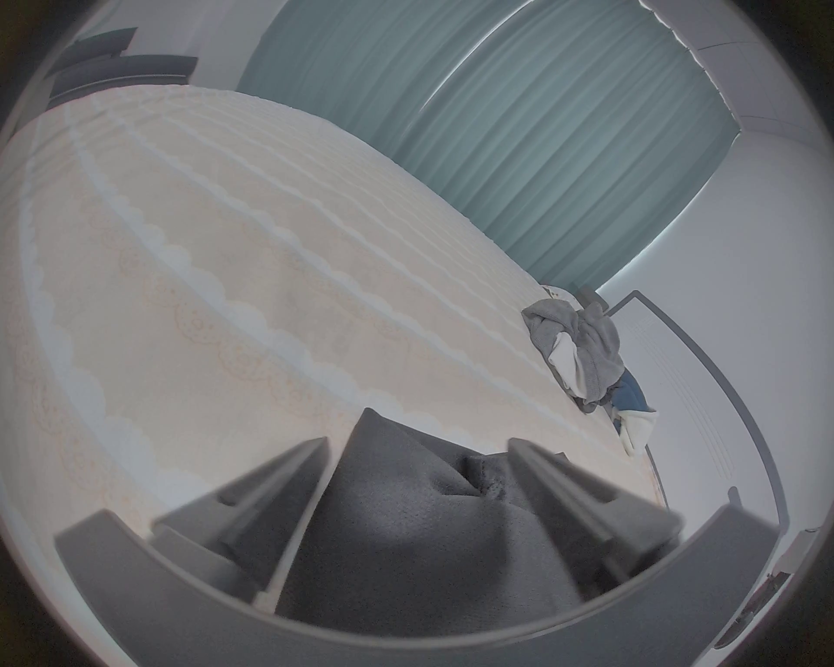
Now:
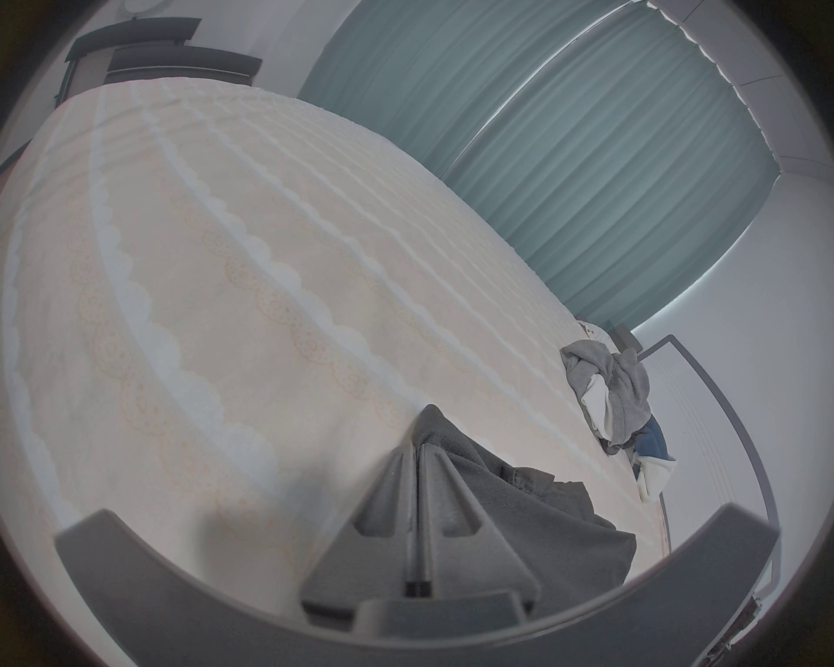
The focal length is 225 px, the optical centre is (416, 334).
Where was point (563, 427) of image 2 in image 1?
[529, 389]
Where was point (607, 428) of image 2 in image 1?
[580, 386]
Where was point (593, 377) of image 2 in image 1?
[559, 335]
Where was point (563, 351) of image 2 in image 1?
[525, 312]
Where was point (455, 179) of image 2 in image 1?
[403, 156]
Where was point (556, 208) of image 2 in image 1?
[509, 176]
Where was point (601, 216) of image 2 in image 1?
[555, 180]
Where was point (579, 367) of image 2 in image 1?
[543, 327]
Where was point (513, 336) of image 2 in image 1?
[463, 299]
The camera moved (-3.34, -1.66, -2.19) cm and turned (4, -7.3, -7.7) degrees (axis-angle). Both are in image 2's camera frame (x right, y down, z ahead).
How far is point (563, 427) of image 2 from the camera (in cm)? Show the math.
Match in image 1: (529, 389)
Lens distortion: too large to triangulate
Depth by eye ≈ 23.7 cm
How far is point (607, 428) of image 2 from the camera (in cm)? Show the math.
Match in image 1: (580, 386)
Lens distortion: too large to triangulate
Depth by eye ≈ 29.1 cm
